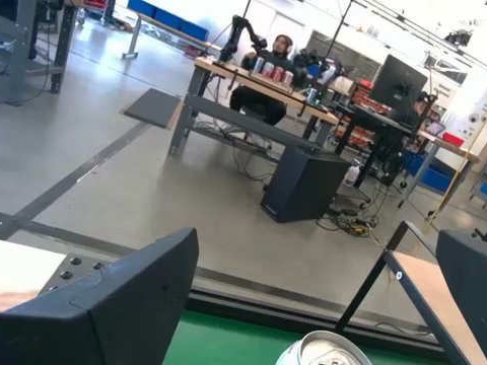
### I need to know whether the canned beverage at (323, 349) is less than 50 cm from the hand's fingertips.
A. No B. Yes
B.

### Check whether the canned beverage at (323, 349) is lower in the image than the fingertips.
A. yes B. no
A.

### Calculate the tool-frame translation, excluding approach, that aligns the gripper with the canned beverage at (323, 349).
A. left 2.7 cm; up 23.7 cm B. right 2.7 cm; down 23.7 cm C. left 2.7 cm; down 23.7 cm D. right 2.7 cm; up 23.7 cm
B.

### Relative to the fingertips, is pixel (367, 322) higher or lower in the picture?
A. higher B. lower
B.

